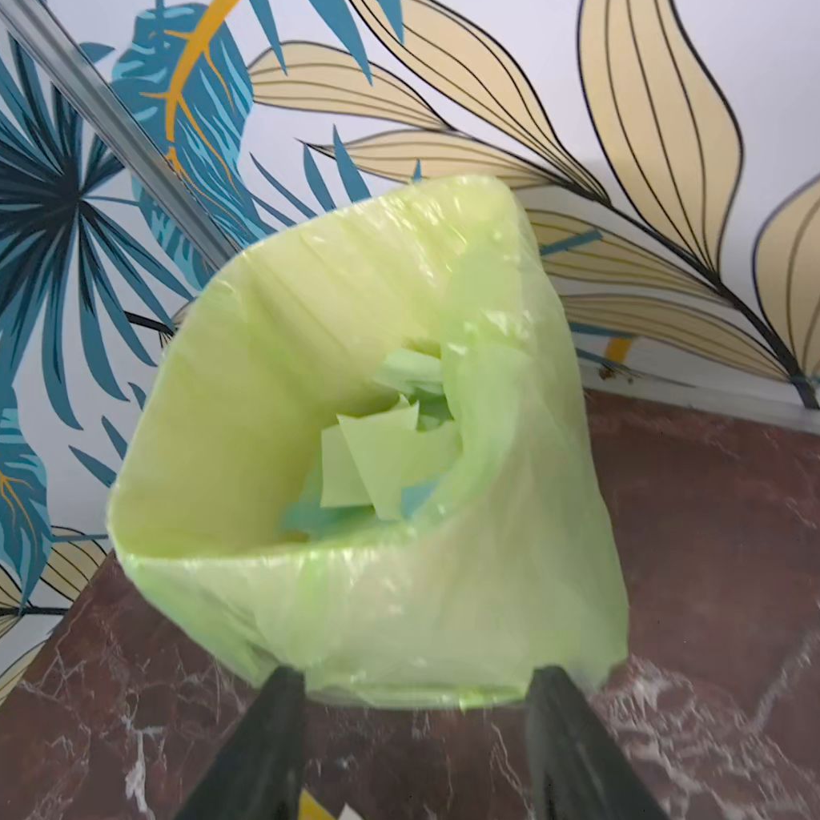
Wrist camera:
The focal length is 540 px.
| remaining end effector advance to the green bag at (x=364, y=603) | 3.0 inches |
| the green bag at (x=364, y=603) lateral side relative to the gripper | left |
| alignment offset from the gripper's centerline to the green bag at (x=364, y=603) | 0.7 inches to the left, 2.5 inches down |
